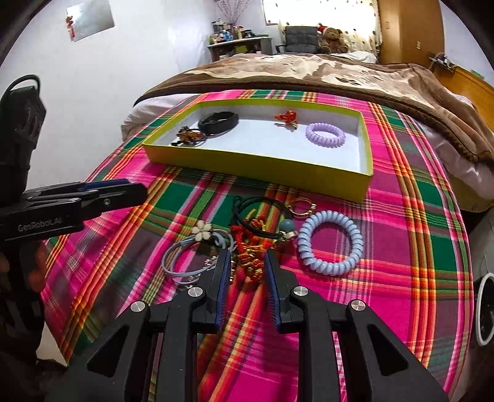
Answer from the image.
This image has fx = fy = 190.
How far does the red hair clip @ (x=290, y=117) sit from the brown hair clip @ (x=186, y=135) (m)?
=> 0.146 m
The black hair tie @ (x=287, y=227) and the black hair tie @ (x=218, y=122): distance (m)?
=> 0.193 m
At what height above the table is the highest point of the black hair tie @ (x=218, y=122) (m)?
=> 0.020 m
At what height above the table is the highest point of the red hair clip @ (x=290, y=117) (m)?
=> 0.020 m
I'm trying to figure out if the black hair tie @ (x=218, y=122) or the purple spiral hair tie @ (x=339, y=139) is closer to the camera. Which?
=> The purple spiral hair tie
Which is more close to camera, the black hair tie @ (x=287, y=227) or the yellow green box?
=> The black hair tie
